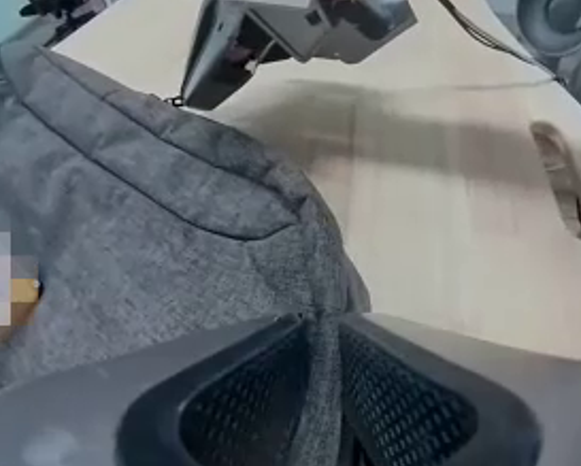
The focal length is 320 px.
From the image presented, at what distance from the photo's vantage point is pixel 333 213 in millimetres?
209

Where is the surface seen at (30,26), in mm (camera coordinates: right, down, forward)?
(-2732, -1930, 2363)

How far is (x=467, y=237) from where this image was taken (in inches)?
7.38

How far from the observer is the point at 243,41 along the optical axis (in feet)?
0.54

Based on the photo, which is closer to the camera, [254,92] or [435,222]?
[435,222]

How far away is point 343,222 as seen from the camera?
20.4cm

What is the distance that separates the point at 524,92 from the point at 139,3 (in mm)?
643

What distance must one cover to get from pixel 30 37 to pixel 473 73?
3816mm

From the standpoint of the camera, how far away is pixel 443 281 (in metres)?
0.18

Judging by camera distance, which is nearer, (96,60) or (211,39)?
(211,39)

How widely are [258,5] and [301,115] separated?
130 mm

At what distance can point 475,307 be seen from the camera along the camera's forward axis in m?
0.17

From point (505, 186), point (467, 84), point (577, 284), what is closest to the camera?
point (577, 284)

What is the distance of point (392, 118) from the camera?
0.810 ft

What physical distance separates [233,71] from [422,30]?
0.27 metres

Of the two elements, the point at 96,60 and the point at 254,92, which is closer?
the point at 254,92

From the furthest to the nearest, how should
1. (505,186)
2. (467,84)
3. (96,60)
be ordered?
(96,60)
(467,84)
(505,186)

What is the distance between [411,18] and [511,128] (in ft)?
0.43

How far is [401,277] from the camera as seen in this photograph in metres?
0.18

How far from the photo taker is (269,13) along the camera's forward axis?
139mm

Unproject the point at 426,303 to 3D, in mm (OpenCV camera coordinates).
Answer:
(75, 41, 173)

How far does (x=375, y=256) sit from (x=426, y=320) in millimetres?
47

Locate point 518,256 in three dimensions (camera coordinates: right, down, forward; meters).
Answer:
(0.139, 0.020, 0.175)
